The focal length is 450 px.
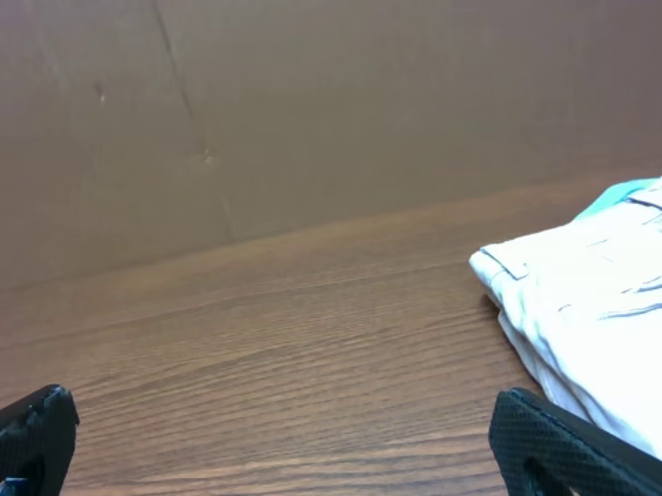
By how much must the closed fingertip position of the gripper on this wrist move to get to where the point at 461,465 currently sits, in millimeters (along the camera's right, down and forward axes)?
(89, 97, 186)

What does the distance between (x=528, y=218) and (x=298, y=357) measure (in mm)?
325

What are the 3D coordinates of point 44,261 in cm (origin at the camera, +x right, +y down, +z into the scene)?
(-42.0, 1.9, 61.4)

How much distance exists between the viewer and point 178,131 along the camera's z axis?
55.1 cm

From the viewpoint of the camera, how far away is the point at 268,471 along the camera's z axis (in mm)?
294

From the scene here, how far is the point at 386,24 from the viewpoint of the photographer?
0.522 metres

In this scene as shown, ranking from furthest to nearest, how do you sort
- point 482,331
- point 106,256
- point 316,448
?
1. point 106,256
2. point 482,331
3. point 316,448

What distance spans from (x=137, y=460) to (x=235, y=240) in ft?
1.168

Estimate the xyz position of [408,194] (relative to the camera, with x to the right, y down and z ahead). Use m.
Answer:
(0.104, -0.072, 0.623)

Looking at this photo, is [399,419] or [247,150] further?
[247,150]

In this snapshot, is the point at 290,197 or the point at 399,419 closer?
the point at 399,419

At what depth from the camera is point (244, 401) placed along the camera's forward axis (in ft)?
1.160

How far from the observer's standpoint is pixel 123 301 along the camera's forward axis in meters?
0.539

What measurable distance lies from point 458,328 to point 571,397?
0.346ft

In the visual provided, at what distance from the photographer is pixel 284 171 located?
59.0 centimetres

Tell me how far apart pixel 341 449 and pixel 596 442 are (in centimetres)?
25.5

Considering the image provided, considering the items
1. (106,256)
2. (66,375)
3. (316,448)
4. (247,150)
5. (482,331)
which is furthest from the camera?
(106,256)

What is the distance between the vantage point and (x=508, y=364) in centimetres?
34.6

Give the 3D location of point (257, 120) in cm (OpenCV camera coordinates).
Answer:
(-9.3, -16.0, 55.5)

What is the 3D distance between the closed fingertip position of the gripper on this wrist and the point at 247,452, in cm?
24.7

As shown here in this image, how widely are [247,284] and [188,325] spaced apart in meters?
0.088

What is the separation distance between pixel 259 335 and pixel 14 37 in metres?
0.447

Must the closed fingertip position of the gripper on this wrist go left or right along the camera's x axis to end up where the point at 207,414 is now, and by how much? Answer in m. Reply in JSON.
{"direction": "left", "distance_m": 0.088}

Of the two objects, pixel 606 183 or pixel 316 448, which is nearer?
pixel 316 448

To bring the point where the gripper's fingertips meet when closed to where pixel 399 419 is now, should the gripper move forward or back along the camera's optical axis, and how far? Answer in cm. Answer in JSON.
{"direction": "forward", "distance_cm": 22.3}

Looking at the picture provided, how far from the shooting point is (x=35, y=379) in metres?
0.422

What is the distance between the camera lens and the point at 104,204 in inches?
23.01
